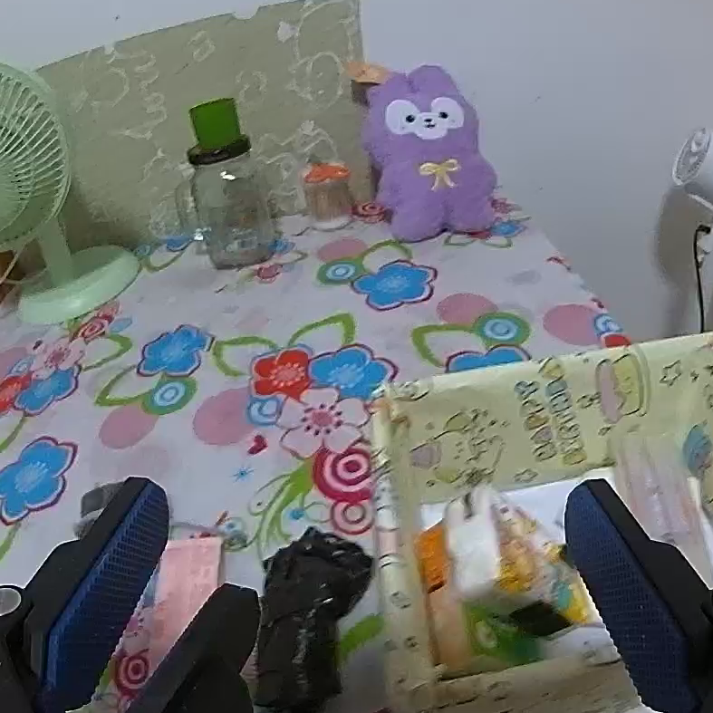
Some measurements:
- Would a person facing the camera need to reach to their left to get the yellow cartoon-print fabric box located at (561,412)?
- yes
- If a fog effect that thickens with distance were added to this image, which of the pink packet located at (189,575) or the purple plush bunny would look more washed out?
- the purple plush bunny
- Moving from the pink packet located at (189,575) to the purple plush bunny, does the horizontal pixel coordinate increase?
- yes
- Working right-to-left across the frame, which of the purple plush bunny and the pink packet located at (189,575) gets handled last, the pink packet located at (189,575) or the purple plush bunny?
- the pink packet
